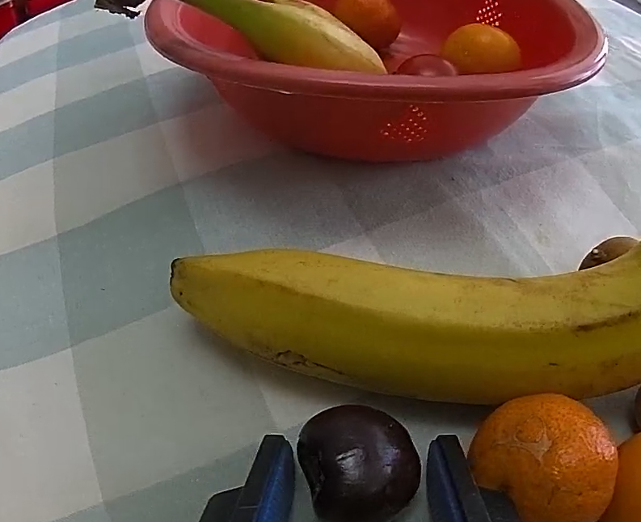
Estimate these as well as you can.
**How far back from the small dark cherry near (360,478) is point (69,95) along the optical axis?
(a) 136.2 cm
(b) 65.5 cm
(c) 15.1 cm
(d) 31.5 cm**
c

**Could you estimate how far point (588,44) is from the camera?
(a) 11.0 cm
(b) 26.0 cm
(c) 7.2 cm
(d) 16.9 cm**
d

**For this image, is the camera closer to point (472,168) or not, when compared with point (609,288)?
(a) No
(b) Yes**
a

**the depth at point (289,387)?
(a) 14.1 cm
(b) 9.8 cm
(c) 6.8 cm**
a

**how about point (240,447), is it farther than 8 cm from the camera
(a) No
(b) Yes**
b

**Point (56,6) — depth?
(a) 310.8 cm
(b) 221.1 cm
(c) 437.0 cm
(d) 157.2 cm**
d

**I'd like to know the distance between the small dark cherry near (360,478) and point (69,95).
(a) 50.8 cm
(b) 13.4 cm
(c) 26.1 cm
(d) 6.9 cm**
c

